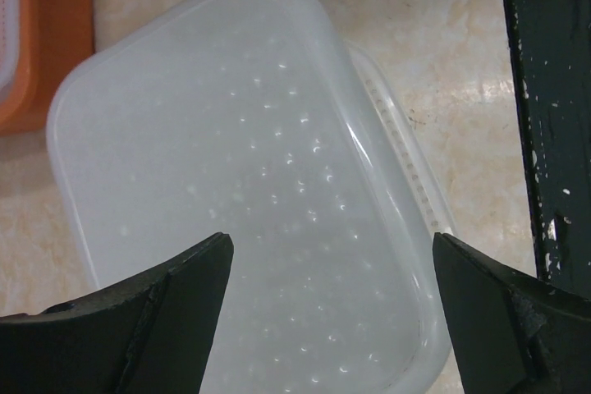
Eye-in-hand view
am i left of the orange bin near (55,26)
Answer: no
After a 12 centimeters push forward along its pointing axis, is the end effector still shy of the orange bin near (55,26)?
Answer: yes
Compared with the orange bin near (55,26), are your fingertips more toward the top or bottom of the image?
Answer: bottom
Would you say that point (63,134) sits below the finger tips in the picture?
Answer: no
